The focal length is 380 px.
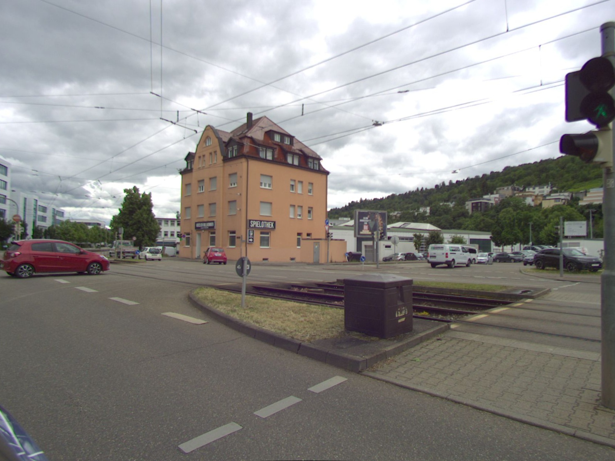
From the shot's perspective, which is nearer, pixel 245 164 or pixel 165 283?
pixel 165 283

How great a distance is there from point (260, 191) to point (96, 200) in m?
17.1

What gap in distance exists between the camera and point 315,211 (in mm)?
51428

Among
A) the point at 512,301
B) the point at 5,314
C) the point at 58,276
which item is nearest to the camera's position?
the point at 5,314

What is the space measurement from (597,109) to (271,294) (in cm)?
1020

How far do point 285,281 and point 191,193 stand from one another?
128ft

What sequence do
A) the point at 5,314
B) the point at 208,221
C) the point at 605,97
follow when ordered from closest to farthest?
1. the point at 605,97
2. the point at 5,314
3. the point at 208,221

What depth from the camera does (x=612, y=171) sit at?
3360 millimetres

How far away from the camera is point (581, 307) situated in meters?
9.58

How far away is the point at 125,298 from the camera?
1002 centimetres

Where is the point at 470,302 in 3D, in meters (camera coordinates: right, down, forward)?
(4.80, 2.07, 11.33)

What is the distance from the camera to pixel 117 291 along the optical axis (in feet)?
38.3

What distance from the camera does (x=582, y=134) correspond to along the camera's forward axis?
3.38 meters

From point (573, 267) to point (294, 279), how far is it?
18490 millimetres

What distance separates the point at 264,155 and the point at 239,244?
35.8 feet

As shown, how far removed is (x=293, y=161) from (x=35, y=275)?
121 feet

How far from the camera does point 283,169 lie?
4773 centimetres

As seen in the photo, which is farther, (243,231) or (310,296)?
(243,231)

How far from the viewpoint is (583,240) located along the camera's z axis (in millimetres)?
39909

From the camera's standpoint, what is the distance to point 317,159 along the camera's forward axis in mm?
51646

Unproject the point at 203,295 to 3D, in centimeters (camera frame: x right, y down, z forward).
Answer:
(-271, 162, 993)

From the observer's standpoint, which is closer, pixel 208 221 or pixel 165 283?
pixel 165 283

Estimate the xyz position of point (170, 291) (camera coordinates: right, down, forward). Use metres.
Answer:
(-4.05, 1.76, 11.34)
